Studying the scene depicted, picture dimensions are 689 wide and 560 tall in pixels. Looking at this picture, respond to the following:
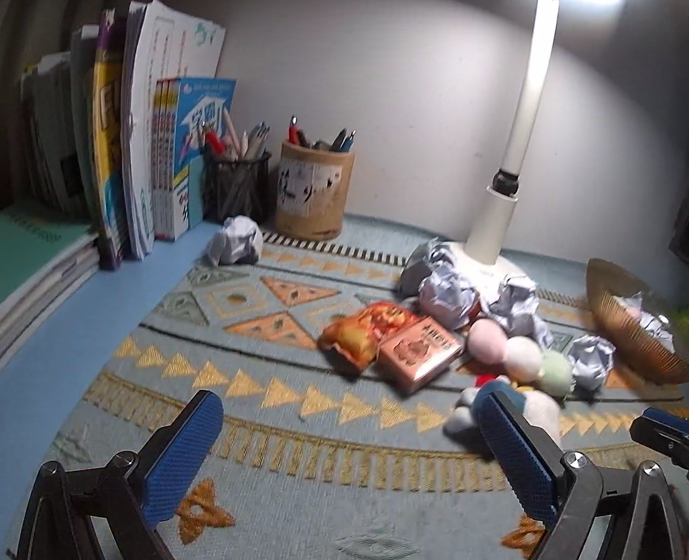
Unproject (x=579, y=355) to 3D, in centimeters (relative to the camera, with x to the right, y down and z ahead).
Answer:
(23.3, 7.0, 23.8)

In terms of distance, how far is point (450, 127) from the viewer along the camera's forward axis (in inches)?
15.43

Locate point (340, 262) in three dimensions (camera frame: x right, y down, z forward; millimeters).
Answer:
(-5, -21, 373)

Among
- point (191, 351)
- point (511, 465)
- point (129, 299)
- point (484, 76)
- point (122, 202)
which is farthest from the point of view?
point (484, 76)

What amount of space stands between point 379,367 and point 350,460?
8.4cm

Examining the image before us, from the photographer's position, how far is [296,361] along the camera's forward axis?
0.23m

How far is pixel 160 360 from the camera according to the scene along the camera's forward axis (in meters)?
0.20

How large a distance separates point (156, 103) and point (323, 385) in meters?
0.35

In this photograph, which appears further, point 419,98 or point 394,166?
point 394,166

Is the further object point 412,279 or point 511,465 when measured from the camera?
point 412,279

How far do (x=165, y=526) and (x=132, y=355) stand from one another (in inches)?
5.47

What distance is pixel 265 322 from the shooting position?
0.860 feet

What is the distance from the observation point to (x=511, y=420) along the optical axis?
8.2 cm

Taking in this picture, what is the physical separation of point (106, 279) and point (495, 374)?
40.9 cm

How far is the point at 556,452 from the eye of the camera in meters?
0.06

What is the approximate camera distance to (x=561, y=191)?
40.5cm

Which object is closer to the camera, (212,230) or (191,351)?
(191,351)

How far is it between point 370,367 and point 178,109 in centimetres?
33.4

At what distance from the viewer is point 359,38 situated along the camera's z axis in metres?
0.34

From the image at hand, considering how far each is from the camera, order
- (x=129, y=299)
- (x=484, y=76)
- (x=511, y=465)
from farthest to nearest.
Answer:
1. (x=484, y=76)
2. (x=129, y=299)
3. (x=511, y=465)

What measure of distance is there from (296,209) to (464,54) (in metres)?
0.33

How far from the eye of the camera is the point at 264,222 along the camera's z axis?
0.44 metres

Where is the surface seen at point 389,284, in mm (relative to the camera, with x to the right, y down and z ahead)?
(51, 4, 347)
